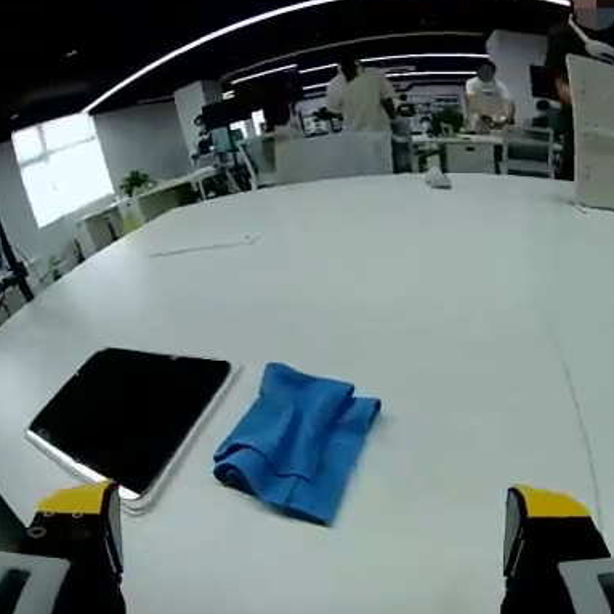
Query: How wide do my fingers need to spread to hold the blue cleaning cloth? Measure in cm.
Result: For the blue cleaning cloth, the width is 8.1 cm.
